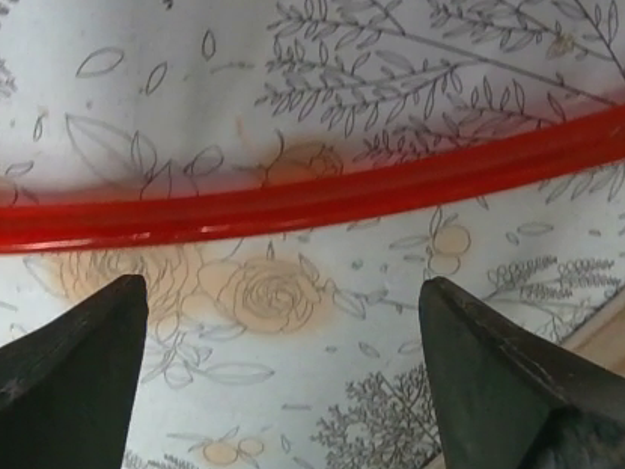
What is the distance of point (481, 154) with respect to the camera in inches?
6.30

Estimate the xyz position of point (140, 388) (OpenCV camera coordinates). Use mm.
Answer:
(-54, 48, 203)

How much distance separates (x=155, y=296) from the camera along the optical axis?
0.185 metres

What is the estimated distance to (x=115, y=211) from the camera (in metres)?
0.165

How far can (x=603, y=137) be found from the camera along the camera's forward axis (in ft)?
0.509

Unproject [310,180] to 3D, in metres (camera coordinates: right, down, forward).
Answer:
(-0.001, -0.014, 0.166)

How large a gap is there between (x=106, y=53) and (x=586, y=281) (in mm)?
140

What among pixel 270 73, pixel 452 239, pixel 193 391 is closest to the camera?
pixel 270 73

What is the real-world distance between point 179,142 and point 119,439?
0.234 ft

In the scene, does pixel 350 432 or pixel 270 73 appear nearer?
pixel 270 73

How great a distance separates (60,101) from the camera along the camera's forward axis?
0.506ft

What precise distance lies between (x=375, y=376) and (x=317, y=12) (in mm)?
110

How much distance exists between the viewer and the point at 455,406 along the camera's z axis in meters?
0.119

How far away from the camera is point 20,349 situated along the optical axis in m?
0.097

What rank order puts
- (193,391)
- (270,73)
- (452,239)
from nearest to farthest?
(270,73), (452,239), (193,391)

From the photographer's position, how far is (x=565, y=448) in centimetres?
7.4

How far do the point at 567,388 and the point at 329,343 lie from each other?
0.115m

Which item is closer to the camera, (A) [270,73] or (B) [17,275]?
(A) [270,73]

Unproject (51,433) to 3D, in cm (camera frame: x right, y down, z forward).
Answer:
(-3.6, 2.7, 8.9)

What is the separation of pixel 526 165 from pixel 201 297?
0.308 ft

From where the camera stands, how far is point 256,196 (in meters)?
0.165

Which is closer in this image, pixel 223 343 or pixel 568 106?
pixel 568 106

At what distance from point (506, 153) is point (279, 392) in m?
0.100
